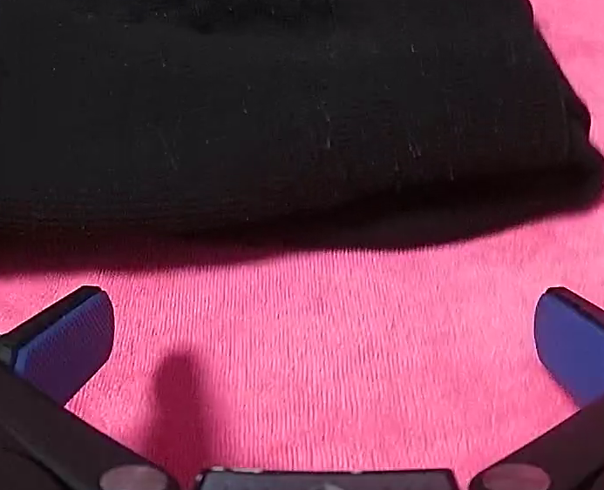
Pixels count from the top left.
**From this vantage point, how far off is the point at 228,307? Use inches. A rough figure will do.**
7 inches

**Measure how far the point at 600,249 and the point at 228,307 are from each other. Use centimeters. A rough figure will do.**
11 centimeters

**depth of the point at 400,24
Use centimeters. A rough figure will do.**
19 centimeters

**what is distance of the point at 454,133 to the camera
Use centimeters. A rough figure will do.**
17 centimeters

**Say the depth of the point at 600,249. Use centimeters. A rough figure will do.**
18 centimeters

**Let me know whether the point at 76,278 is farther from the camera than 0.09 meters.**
Yes

